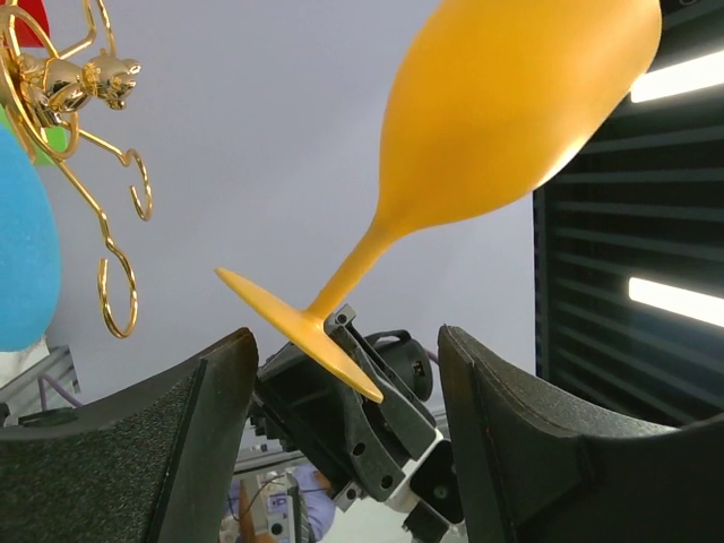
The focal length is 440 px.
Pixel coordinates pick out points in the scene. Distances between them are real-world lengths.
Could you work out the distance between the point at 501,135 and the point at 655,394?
227.8 centimetres
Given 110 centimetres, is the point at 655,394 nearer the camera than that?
no
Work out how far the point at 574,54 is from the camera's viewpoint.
14.0 centimetres
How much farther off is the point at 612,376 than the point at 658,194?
32.6 centimetres
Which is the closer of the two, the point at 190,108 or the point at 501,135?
the point at 501,135
